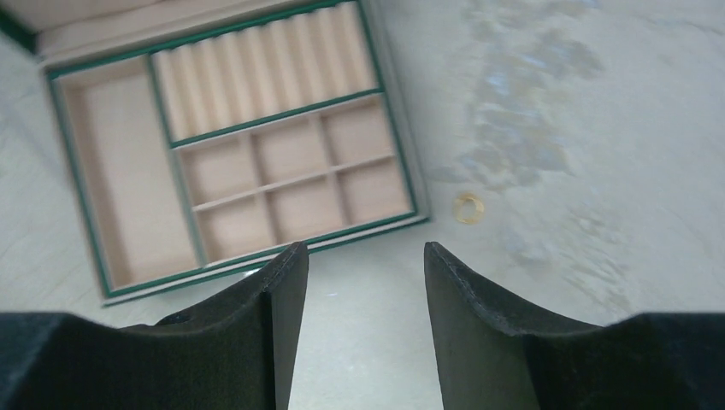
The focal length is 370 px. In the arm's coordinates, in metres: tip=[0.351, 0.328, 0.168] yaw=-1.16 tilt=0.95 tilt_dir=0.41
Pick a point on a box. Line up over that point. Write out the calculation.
Box: pixel (225, 100)
Spot straight below the gripper: (365, 240)
Error right in the image: about -0.094 m
Error up in the image: about 0.094 m
Image right, in the arm's axes = (cos(yaw), sin(yaw)) = (cos(-1.16), sin(-1.16)) = (0.399, -0.917)
Image up, in the arm's axes = (-sin(yaw), cos(yaw)) = (0.917, 0.399)
Move = error right * image right + error up * image up = -0.094 * (0.399, -0.917) + 0.094 * (0.917, 0.399) = (0.049, 0.124) m
Target = tip + move = (0.351, 0.328) + (0.049, 0.124) = (0.400, 0.452) m
Distance to move = sqrt(0.049^2 + 0.124^2) = 0.133 m
Already lined up (within 0.02 m)? 0.133 >= 0.02, so no
